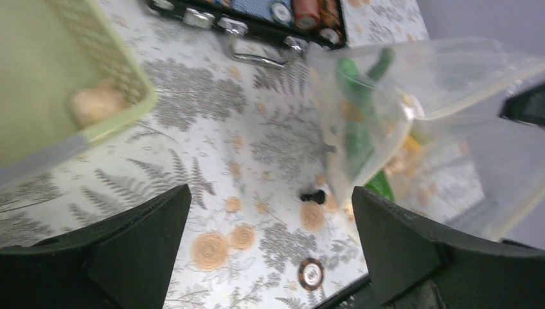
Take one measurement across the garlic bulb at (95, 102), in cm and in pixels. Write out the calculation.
Physical span ≈ 4.1 cm
Opposite edges: (74, 114), (118, 91)
Span in the image = √((118 − 74)² + (114 − 91)²) = 50 px
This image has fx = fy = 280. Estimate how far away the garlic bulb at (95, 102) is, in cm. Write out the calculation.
Depth = focal length × physical span ÷ span in the image = 280 × 4.1 ÷ 50 = 23.0 cm
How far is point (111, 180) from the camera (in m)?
0.27
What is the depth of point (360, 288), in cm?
39.2
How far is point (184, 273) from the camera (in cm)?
28.4
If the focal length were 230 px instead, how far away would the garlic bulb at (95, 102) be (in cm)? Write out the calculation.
Depth = focal length × physical span ÷ span in the image = 230 × 4.1 ÷ 50 = 18.9 cm
